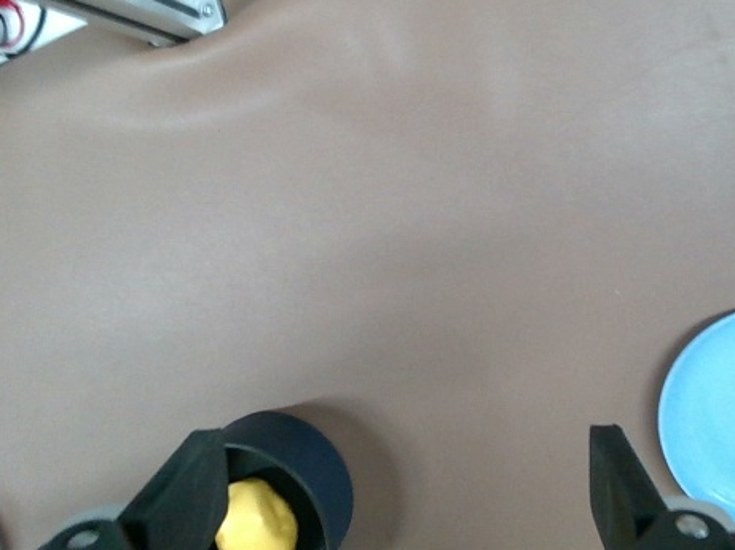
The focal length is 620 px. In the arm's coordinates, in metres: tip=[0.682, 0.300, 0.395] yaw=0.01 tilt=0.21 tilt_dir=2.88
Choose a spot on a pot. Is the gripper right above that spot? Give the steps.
Pot: pixel (310, 474)
Where the gripper would land: (522, 251)
Offset right in the image ≈ -0.176 m
Offset up in the image ≈ -0.183 m
Image right, in the arm's axes = (cos(yaw), sin(yaw)) = (cos(0.01), sin(0.01)) = (1.000, 0.010)
Image up, in the arm's axes = (-sin(yaw), cos(yaw)) = (-0.010, 1.000)
Move = offset right × image right + offset up × image up = -0.176 × (1.000, 0.010) + (-0.183) × (-0.010, 1.000) = (-0.174, -0.185) m
Target = tip + move = (0.682, 0.300) + (-0.174, -0.185) = (0.508, 0.115) m
Distance to move = √((-0.174)² + (-0.185)²) = 0.254 m
Lined up (within 0.02 m)? 0.254 ≥ 0.02, so no
